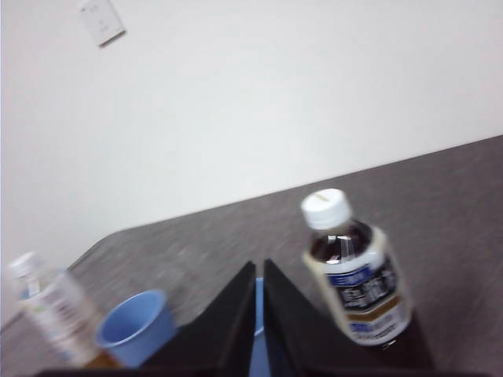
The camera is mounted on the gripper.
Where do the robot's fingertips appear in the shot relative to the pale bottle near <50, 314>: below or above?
The robot's fingertips appear above the pale bottle near <50, 314> in the shot.

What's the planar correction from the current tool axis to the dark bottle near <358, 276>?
To center the dark bottle near <358, 276> on the tool axis, the gripper moves 2.6 in right and 2.7 in down.

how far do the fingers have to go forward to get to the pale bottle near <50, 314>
Along the tool axis, the pale bottle near <50, 314> sits beyond the tool tip by 9.4 in.

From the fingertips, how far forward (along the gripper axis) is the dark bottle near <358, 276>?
Along the gripper's pointing direction, the dark bottle near <358, 276> lies ahead of the fingertips by 3.8 in.

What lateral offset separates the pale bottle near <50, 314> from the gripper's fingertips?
In the left-right direction, the pale bottle near <50, 314> is displaced from the claw by 9.8 in left.

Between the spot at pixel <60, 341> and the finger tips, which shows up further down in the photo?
In the photo, the spot at pixel <60, 341> appears further down.

